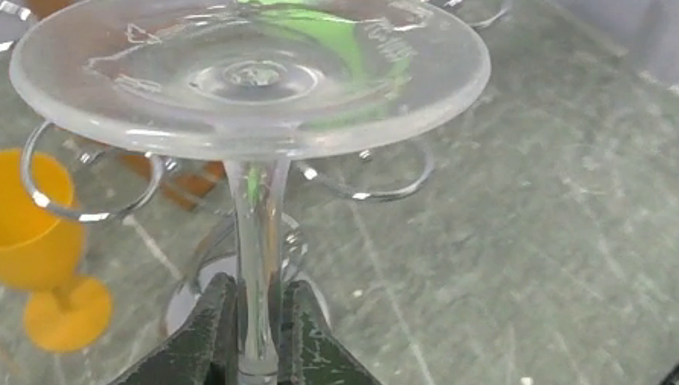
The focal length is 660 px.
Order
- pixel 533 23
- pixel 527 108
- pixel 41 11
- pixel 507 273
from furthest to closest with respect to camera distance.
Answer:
1. pixel 533 23
2. pixel 527 108
3. pixel 507 273
4. pixel 41 11

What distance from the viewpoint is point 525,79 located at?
2.582ft

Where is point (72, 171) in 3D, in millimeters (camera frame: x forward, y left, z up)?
(643, 268, 21)

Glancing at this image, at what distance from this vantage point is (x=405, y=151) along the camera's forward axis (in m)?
0.700

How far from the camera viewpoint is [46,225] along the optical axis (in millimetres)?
485

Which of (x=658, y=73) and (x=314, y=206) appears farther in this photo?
(x=658, y=73)

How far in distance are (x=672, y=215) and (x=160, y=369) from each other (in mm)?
691

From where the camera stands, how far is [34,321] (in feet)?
1.768

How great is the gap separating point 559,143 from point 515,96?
7.8 centimetres

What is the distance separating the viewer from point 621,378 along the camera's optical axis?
56.5 centimetres

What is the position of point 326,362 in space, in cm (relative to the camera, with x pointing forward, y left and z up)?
(9.2, 0.2, -2.4)

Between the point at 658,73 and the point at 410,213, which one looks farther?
the point at 658,73

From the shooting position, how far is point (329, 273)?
601mm

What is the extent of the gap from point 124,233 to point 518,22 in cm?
55.7

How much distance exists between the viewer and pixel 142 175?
646mm

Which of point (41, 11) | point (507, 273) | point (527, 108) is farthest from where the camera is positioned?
point (527, 108)

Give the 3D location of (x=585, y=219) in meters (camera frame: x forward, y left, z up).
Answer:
(0.665, -0.242, -0.027)

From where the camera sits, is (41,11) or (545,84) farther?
(545,84)

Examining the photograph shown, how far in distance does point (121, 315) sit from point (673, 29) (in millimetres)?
721

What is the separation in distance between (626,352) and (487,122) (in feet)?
0.918

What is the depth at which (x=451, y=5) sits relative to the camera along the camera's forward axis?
2.809 feet

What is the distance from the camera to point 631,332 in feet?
1.946

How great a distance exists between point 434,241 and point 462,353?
11.5cm
